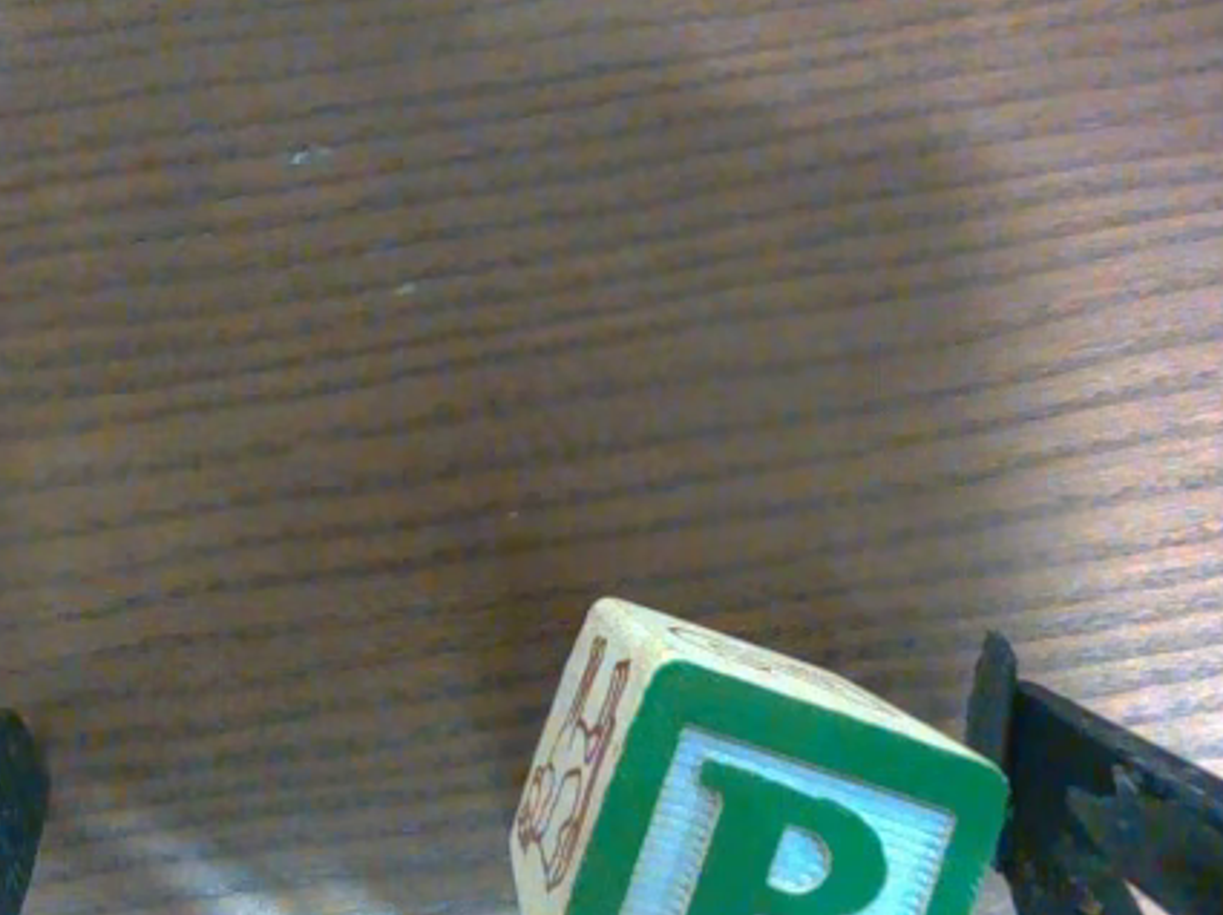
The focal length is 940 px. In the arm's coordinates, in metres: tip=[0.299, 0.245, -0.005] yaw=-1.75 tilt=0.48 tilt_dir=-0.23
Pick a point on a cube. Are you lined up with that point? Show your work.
Cube: pixel (761, 821)
Spot straight below the gripper: (484, 790)
Error right in the picture ~ 0.019 m
Error up in the picture ~ 0.007 m (measured parallel to the ground, though from here the point appears below the landing spot)
Picture right, in the arm's axes = (cos(yaw), sin(yaw)) = (cos(-1.75), sin(-1.75)) = (-0.178, -0.984)
Picture up, in the arm's axes = (-sin(yaw), cos(yaw)) = (0.984, -0.178)
Move = error right * picture right + error up * picture up = 0.019 * (-0.178, -0.984) + 0.007 * (0.984, -0.178) = (0.004, -0.020) m
Target = tip + move = (0.299, 0.245) + (0.004, -0.020) = (0.303, 0.225) m
Distance to move = sqrt(0.004**2 + (-0.020)**2) = 0.02040 m
Lined up (within 0.02 m)? 0.02040 >= 0.02, so no
